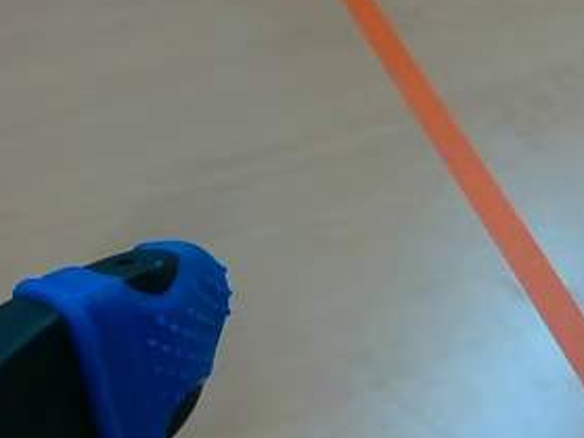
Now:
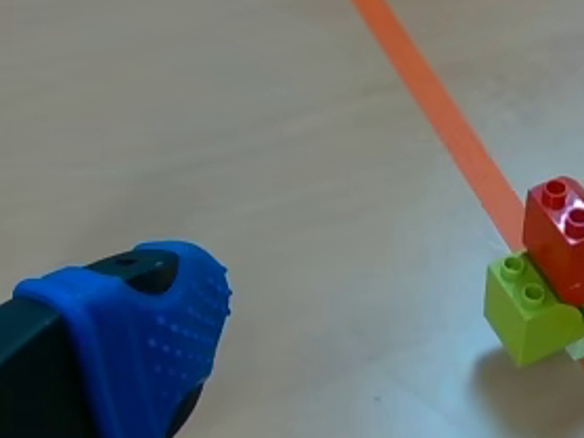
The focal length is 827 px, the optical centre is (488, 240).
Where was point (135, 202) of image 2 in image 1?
[145, 227]
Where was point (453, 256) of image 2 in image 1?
[459, 283]
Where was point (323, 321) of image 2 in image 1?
[330, 346]
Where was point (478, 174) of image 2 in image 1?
[484, 202]
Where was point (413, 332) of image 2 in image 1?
[419, 357]
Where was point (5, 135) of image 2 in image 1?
[19, 160]
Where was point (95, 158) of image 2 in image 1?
[107, 183]
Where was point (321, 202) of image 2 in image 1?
[329, 228]
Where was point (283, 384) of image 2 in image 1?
[290, 409]
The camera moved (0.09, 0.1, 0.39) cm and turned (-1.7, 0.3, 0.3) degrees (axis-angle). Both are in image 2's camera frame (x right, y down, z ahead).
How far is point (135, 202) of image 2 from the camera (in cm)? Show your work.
Same point in image 1: (145, 227)
Lens distortion: small
With the camera's turn undone = (145, 227) rotated by (1.7, -0.3, -0.3) degrees = (139, 204)
Parallax in x = 139 - 135 = 4 px, too small to triangulate
Depth by eye: about 41.2 cm
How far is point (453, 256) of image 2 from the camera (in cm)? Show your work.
Same point in image 1: (459, 283)
Lens distortion: small
With the camera's turn undone = (459, 283) rotated by (1.7, -0.3, -0.3) degrees = (455, 259)
Parallax in y = 259 - 256 = 3 px, too small to triangulate
Depth by eye: about 40.3 cm
